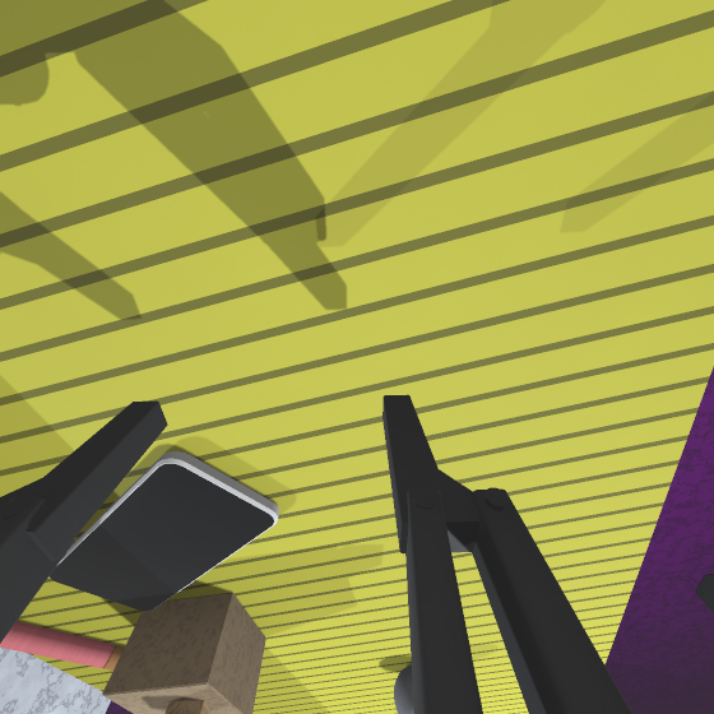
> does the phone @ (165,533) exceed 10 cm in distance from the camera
yes
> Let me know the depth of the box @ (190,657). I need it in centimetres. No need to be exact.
21 cm
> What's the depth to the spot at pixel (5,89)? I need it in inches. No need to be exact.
4 in
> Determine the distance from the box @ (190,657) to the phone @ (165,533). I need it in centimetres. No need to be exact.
10 cm
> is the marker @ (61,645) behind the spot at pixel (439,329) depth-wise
yes
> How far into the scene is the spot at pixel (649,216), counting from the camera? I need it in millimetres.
115 mm
